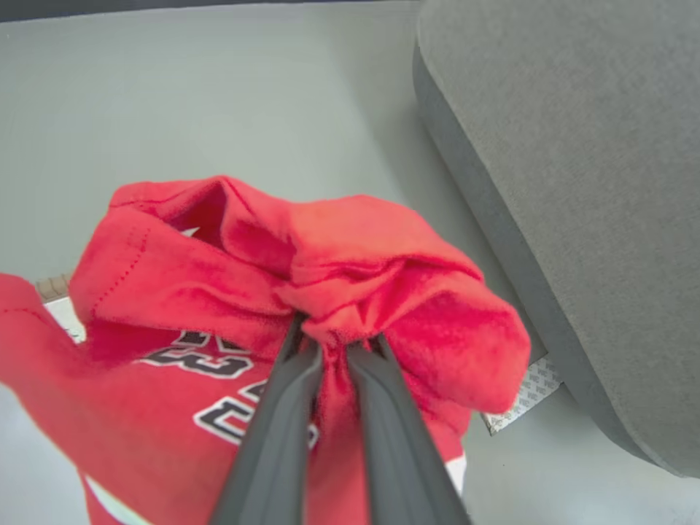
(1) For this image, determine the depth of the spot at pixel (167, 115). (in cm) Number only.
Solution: 41.4
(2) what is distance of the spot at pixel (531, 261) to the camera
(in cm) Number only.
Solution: 37.4
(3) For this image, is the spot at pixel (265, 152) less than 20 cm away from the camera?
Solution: no
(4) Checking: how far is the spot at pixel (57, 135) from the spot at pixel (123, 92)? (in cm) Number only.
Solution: 9.2
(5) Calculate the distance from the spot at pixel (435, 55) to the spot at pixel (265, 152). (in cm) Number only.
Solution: 22.1
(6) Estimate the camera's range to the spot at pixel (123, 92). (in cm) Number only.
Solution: 40.7
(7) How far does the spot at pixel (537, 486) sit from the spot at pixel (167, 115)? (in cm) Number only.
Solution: 60.7
